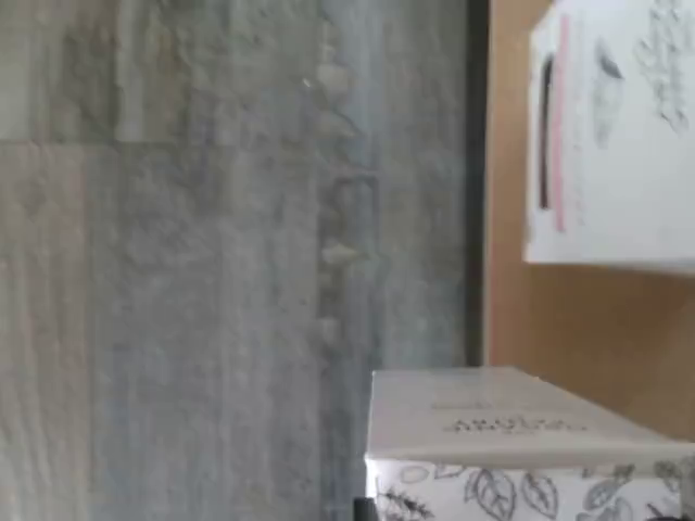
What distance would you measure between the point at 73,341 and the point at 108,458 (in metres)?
0.077

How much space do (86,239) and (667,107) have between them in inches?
13.42

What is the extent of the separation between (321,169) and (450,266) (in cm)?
10.3

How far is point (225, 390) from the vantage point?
41.6cm

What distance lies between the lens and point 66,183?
1.344 ft

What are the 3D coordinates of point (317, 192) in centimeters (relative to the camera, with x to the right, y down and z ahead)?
(-2.5, -5.1, 41.5)

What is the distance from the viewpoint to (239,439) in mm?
417

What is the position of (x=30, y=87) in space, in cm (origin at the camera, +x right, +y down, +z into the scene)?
(-20.2, -11.4, 40.8)

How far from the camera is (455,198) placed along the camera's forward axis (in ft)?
1.374

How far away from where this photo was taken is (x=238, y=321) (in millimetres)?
415

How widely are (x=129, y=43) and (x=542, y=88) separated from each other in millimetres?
254

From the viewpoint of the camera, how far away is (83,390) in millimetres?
413

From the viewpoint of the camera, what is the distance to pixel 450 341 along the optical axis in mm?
421

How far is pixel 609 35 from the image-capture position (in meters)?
0.230

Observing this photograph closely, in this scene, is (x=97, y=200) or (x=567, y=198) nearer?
(x=567, y=198)

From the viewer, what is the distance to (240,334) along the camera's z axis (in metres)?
0.415

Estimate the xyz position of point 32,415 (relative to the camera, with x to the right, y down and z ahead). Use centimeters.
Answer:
(-20.3, 8.9, 41.2)

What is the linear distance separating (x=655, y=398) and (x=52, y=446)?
35.7 centimetres

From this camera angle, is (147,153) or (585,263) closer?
(585,263)

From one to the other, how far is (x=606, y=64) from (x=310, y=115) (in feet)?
0.715
